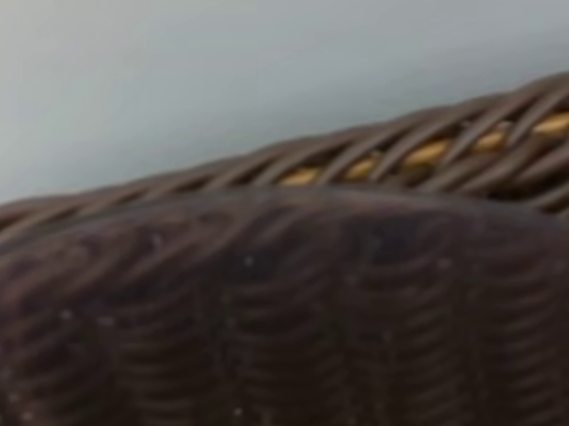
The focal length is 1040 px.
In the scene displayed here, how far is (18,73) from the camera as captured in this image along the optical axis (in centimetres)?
28.2

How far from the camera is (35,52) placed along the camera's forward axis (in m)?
0.281

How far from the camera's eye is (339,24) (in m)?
0.287

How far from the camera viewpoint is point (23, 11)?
0.277m

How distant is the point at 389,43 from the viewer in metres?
0.290

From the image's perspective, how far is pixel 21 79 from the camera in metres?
0.283

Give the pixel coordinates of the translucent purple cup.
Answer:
(294, 394)

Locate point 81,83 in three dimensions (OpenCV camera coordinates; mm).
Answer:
(-56, -36, 285)

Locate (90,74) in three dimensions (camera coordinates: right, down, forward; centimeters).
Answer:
(-5.3, -3.8, 28.4)

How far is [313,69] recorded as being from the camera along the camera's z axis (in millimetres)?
290

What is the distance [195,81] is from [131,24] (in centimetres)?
2.3

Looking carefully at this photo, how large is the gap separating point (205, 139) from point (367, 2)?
5.9 cm

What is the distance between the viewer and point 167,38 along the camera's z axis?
0.927 feet
